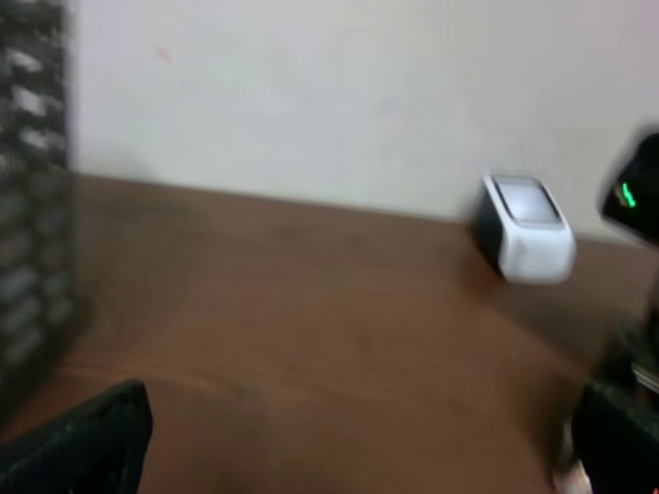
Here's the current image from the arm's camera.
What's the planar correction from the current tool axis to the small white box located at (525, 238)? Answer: 18.4 centimetres to the right and 13.7 centimetres down
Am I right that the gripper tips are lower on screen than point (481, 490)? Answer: no
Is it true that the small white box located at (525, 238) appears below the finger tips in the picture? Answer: no
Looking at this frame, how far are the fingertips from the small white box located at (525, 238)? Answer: 44.5 centimetres
